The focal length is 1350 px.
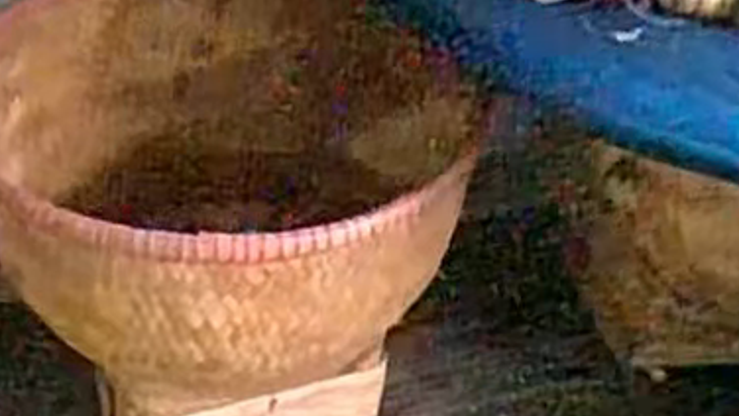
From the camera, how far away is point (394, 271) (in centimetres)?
62.5

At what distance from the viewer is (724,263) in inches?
29.75

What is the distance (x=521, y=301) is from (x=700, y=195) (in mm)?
118

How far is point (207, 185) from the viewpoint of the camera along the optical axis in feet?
2.581

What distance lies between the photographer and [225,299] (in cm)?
59.0

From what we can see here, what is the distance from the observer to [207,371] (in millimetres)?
623

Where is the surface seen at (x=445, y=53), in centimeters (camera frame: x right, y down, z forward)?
(4.3, -8.8, 77.0)

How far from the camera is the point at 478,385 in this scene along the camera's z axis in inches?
31.17

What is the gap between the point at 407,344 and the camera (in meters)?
0.789

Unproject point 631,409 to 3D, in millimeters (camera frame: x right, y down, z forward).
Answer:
(152, 117, 786)

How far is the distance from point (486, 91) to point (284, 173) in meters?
0.127

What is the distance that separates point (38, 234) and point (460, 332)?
0.282 m

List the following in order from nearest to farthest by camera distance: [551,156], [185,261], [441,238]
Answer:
[185,261], [441,238], [551,156]

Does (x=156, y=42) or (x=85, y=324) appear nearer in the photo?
(x=85, y=324)

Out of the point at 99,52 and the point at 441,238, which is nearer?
the point at 441,238

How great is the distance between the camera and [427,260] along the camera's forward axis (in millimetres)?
646

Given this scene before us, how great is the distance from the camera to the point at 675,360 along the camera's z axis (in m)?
0.783

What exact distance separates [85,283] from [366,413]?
0.213 metres

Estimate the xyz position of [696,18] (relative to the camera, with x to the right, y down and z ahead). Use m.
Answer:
(0.184, -0.107, 0.768)

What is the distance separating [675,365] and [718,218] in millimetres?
95

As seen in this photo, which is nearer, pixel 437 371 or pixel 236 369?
pixel 236 369

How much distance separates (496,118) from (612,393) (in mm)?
176

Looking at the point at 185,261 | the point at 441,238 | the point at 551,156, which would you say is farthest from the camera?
the point at 551,156
